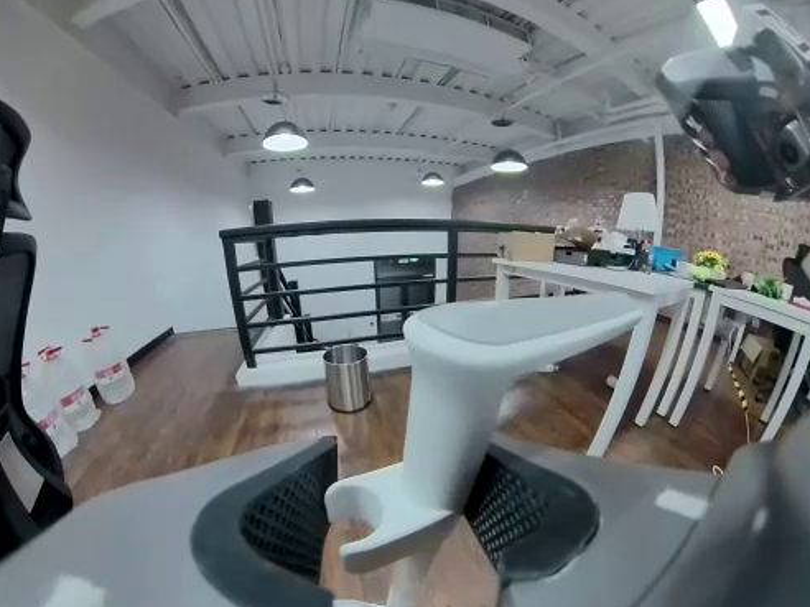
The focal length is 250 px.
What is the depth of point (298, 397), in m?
1.397
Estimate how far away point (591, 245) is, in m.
1.012
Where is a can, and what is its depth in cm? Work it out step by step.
Location: (346, 379)
Edges: (327, 380), (368, 377)
Apparent size = √((368 − 327)² + (380 − 377)²) = 41 px
Physical size ≈ 21.4 cm
Depth = focal length × physical size ÷ apparent size = 250 × 21.4 ÷ 41 = 130.5 cm
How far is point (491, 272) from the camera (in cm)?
582.6
